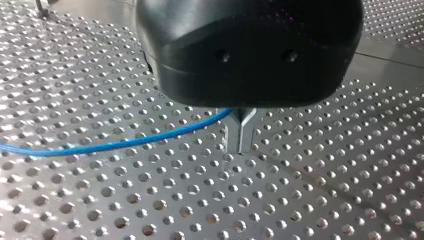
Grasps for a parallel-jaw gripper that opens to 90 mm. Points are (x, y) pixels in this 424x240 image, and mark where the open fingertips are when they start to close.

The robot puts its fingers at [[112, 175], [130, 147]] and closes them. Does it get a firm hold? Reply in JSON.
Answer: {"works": true}

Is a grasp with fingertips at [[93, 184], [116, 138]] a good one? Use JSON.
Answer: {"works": true}

